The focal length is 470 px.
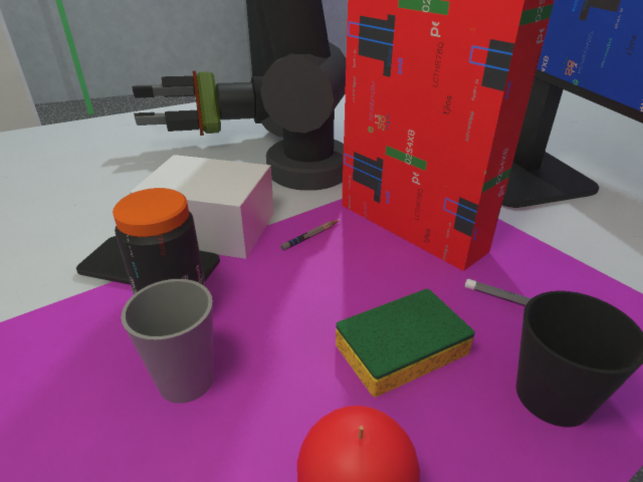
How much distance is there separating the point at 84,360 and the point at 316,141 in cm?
41.8

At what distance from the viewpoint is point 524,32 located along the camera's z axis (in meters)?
0.399

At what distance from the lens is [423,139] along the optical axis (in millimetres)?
506

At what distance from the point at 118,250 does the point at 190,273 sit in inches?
7.39

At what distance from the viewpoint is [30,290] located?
512 millimetres

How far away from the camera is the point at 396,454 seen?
0.282 m

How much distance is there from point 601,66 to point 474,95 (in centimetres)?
23.5

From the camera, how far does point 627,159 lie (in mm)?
791

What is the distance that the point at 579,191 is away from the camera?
2.223ft

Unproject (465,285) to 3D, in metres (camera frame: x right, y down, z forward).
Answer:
(0.157, 0.049, 0.509)

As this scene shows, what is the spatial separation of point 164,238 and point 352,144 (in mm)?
294

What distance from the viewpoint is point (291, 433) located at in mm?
369

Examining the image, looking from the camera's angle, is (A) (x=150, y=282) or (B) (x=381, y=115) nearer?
(A) (x=150, y=282)

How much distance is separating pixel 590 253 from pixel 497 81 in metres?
0.277

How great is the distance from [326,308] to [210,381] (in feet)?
0.461

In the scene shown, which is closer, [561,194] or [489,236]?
[489,236]

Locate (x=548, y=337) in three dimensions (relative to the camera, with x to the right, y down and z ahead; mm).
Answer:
(196, 84, 404)

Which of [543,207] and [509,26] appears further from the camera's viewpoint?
[543,207]

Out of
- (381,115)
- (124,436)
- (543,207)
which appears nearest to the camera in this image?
(124,436)

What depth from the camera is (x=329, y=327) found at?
464mm

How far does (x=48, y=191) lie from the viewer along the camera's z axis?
0.697 meters

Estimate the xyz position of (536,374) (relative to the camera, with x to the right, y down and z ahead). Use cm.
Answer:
(16.4, 10.2, 35.7)

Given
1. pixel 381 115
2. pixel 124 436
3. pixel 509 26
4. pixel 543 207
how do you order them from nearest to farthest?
pixel 124 436, pixel 509 26, pixel 381 115, pixel 543 207
